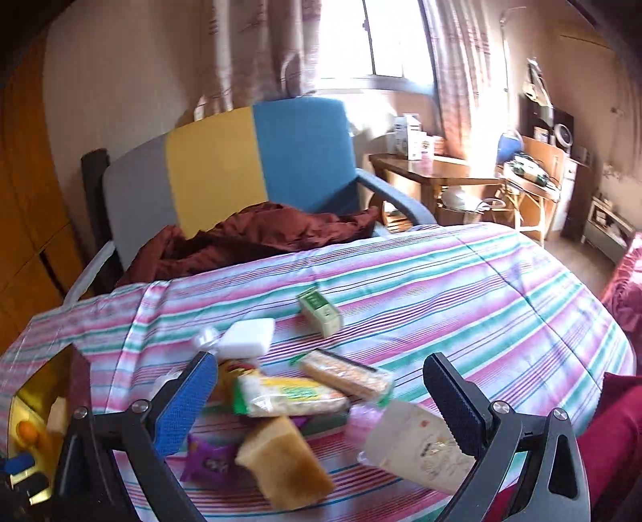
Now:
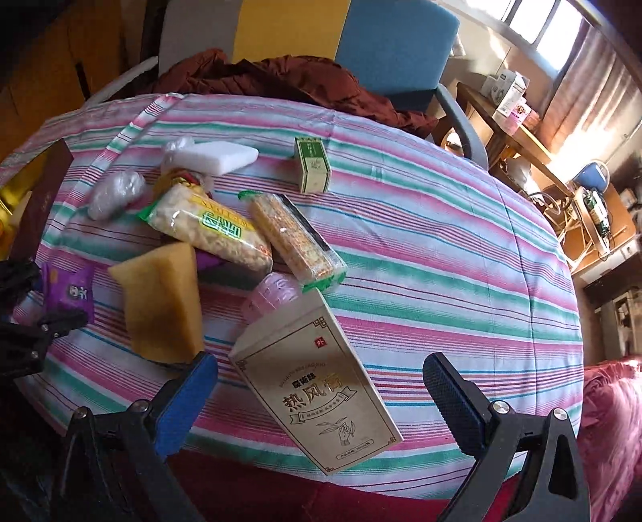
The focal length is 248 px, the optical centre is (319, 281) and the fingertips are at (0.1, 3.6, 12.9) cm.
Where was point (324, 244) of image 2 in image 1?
[370, 368]
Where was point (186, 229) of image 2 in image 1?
[277, 407]
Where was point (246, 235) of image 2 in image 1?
[319, 391]
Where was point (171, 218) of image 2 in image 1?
[264, 404]
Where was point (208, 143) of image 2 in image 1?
[231, 329]
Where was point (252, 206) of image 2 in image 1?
[305, 368]
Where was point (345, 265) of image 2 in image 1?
[392, 373]
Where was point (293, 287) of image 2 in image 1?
[372, 407]
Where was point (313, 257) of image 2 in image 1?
[373, 381]
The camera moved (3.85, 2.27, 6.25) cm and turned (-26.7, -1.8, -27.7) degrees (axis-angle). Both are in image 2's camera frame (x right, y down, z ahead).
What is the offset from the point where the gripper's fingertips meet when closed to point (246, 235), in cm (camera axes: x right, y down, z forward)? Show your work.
Same point in image 1: (319, 391)
Lens distortion: small
With the camera's turn undone = (319, 391) rotated by (26.7, 1.8, 27.7) degrees = (306, 263)
Shift in x = 306 - 246 = 60 px
Pixels from centre = 306 - 319 = -13 px
Depth = (focal length * move right - pixels from centre * move ahead) / shift = (248 * 3.85 - (-13) * 6.25) / 60 = (954.8 - (-81.25)) / 60 = 1036.05 / 60 = 17.3 cm
Right of the camera ≈ -5.4 cm
Down from the camera ≈ -3.3 cm
Offset = (right, down, depth) - fingertips = (-5.4, -3.3, 17.3) - (0.1, 3.6, 12.9) = (-5.5, -6.9, 4.4) cm
Would closing now pinch that exact spot? no
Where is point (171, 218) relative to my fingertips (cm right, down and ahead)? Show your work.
Same point in image 1: (264, 404)
Lens distortion: too large to triangulate
Depth ≈ 13.9 cm
Right of the camera ≈ -9.8 cm
Down from the camera ≈ -4.2 cm
Offset = (right, down, depth) - fingertips = (-9.8, -4.2, 13.9) - (0.1, 3.6, 12.9) = (-9.9, -7.8, 1.0) cm
Would closing now pinch that exact spot? no
